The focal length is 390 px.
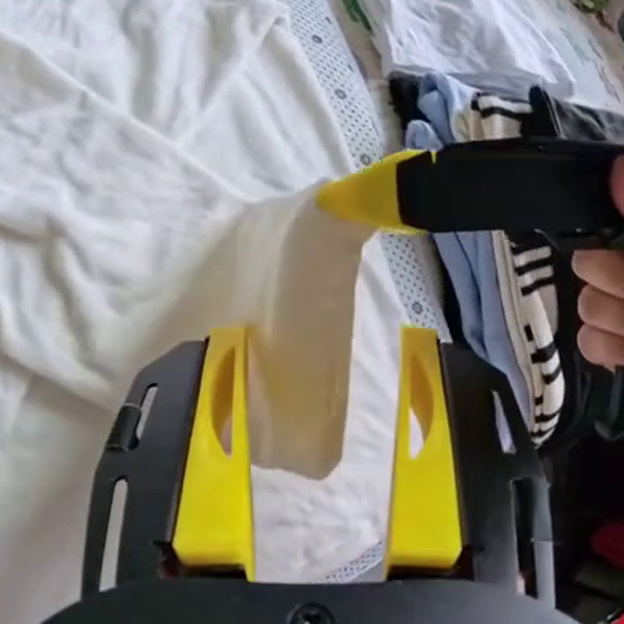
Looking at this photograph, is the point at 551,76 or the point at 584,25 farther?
the point at 584,25

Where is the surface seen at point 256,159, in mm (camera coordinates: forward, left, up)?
(244, 37, 101)

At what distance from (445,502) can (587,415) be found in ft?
1.14

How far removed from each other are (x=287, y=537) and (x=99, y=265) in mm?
188

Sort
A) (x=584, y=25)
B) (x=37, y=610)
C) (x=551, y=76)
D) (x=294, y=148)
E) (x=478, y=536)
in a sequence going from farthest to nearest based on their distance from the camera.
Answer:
(x=584, y=25) > (x=551, y=76) > (x=294, y=148) > (x=37, y=610) > (x=478, y=536)

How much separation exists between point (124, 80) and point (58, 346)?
0.569 ft

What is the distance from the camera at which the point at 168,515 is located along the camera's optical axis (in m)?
0.07

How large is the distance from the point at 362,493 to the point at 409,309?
0.14 metres

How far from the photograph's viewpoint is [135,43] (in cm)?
21.7

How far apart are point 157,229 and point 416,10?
0.35 meters

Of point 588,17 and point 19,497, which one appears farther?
point 588,17

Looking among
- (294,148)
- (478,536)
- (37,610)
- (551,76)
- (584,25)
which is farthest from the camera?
(584,25)

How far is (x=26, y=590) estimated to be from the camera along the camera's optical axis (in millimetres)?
142

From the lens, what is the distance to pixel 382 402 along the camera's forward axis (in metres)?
0.25

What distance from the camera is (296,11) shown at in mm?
285

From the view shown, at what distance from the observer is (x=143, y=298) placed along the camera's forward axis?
0.653 ft

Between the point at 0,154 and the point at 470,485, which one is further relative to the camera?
the point at 0,154

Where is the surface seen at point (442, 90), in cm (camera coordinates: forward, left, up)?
(30.0, -11.5, 19.7)

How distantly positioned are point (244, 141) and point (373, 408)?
0.642 feet

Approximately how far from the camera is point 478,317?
29.1 centimetres

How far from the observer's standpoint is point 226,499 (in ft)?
0.23

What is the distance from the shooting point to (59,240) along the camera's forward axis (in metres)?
0.18

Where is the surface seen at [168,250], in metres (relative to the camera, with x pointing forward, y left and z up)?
(0.210, 0.081, 0.035)
